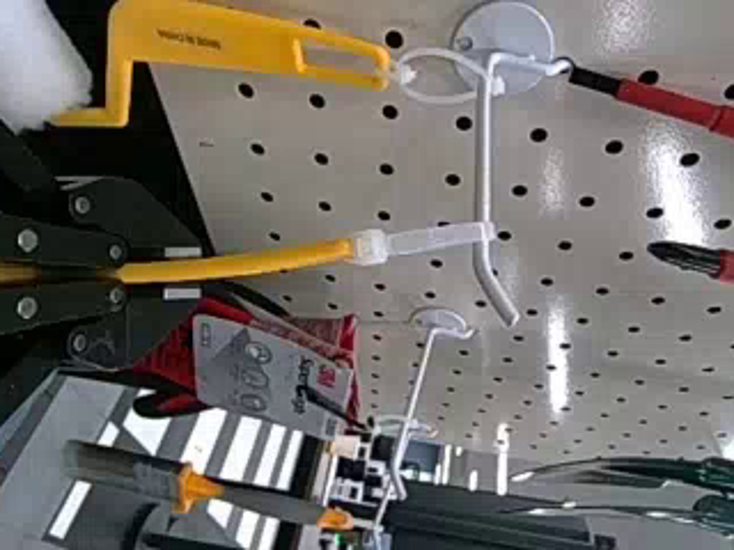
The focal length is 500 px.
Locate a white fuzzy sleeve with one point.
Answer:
[26, 56]

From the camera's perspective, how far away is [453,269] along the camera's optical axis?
0.262 meters

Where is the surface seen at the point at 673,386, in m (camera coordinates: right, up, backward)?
(0.202, -0.074, -0.313)

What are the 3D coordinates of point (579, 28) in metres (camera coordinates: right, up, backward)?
(0.069, 0.080, -0.155)

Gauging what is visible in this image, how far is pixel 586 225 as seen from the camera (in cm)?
21.9

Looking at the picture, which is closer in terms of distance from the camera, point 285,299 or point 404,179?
point 404,179

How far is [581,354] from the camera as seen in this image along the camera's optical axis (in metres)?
0.303

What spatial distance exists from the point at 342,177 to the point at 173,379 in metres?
0.156

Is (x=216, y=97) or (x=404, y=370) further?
(x=404, y=370)

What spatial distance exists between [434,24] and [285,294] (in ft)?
0.639

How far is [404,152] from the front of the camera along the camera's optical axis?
206 millimetres

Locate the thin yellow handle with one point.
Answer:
(258, 262)

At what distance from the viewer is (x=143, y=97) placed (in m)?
0.224

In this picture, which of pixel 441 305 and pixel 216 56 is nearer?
pixel 216 56

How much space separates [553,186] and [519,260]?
1.99 inches

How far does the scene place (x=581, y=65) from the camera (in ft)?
0.537

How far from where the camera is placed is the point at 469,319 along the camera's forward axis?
0.976 ft

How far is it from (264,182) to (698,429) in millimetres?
359

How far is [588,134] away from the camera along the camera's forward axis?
0.600 feet
